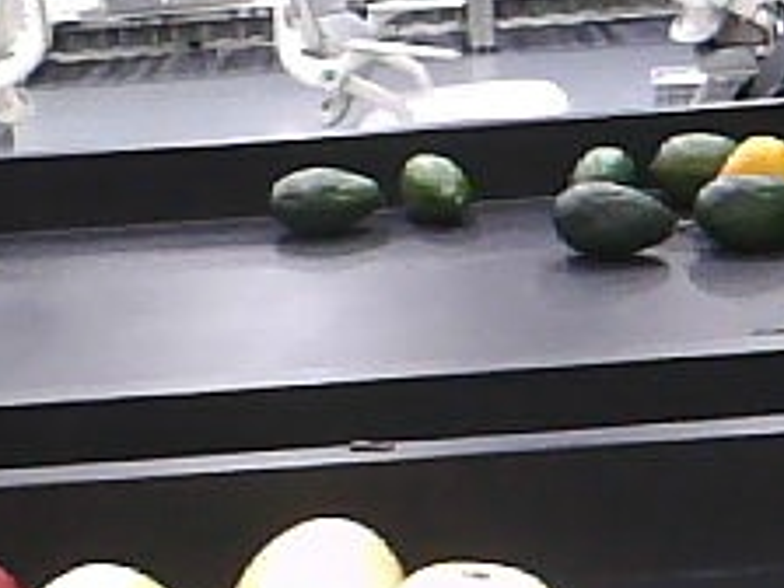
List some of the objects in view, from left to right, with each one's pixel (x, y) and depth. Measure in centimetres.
- green avocado: [320, 201], 148.8 cm
- green avocado: [435, 190], 150.2 cm
- green avocado: [593, 218], 135.8 cm
- green avocado: [684, 162], 147.6 cm

